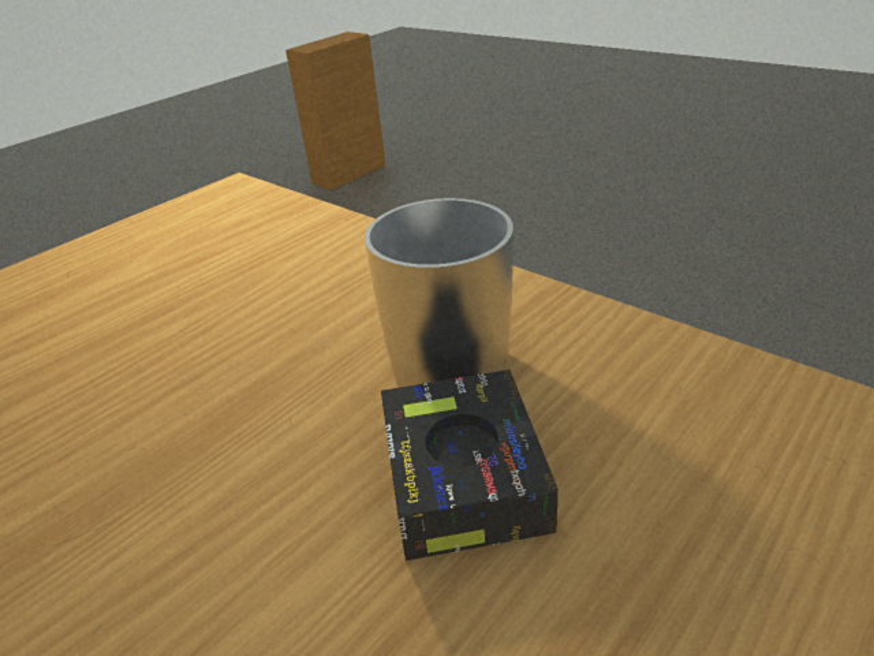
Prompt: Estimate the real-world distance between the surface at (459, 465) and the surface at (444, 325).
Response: 81 mm

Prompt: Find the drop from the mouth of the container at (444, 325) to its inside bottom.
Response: 102 mm

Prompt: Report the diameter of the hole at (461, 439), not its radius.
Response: 39 mm

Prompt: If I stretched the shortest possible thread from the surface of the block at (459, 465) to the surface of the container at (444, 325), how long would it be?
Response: 9 mm

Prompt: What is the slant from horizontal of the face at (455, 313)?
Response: 88°

